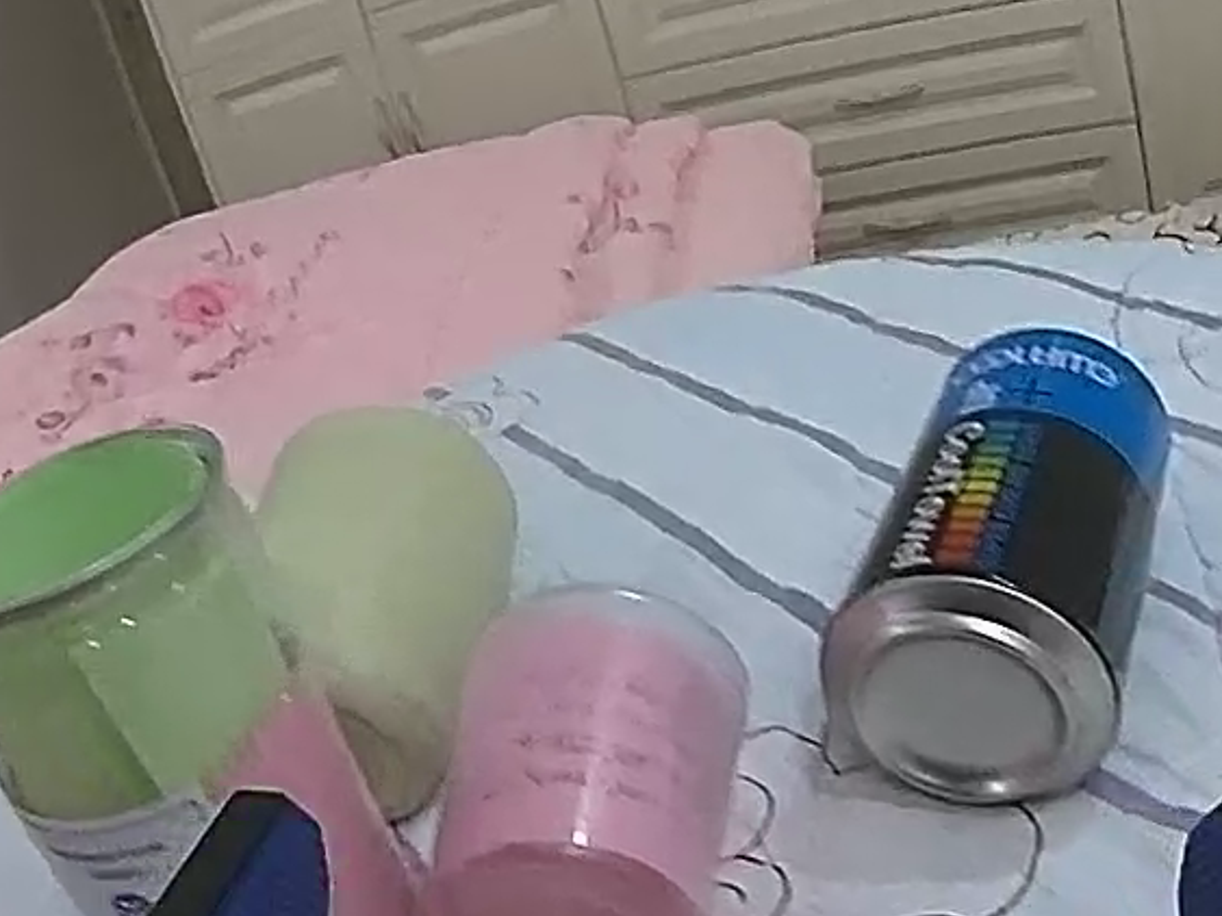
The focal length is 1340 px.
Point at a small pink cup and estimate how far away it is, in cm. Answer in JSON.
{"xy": [608, 708], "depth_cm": 25.8}
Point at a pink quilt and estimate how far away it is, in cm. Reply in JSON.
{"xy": [257, 317], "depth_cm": 125.3}
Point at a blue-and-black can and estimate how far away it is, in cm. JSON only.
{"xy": [982, 641], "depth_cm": 25.5}
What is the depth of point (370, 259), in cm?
133.0
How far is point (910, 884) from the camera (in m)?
0.267
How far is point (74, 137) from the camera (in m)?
3.187
